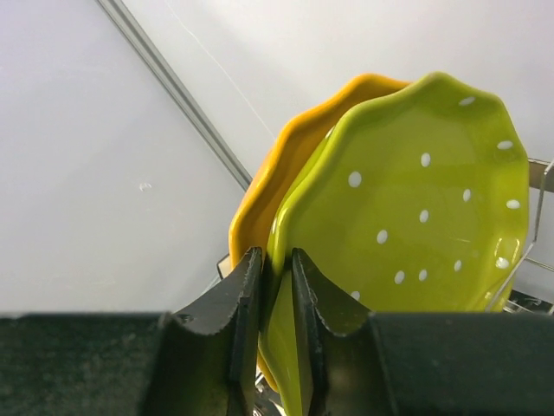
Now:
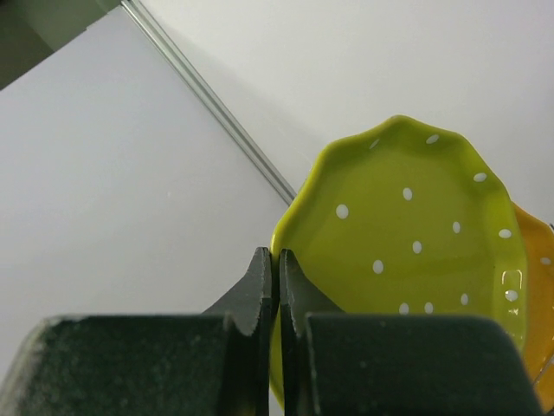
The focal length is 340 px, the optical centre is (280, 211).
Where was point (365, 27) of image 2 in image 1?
out of view
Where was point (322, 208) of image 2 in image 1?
moved
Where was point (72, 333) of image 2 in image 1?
on the gripper
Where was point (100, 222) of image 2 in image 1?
out of view
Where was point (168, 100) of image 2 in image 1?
out of view
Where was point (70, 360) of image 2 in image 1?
on the gripper
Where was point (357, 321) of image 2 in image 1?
on the gripper
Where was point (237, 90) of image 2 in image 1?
out of view
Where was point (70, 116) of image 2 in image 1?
out of view
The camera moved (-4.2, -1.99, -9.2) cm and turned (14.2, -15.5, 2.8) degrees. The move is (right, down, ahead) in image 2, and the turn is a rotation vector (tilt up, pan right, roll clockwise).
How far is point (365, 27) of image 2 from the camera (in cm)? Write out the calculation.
Match in image 1: out of view, so can't triangulate
Depth ≈ 38.9 cm
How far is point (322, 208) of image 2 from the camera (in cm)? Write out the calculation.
Match in image 1: it moved, so can't triangulate
Depth ≈ 17.1 cm
